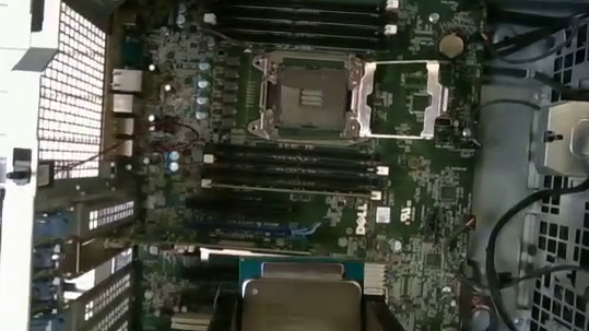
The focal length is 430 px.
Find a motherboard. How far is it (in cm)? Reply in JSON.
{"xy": [308, 118], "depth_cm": 36.7}
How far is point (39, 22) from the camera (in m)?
0.24
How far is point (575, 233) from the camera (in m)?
0.33
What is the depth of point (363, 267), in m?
0.16
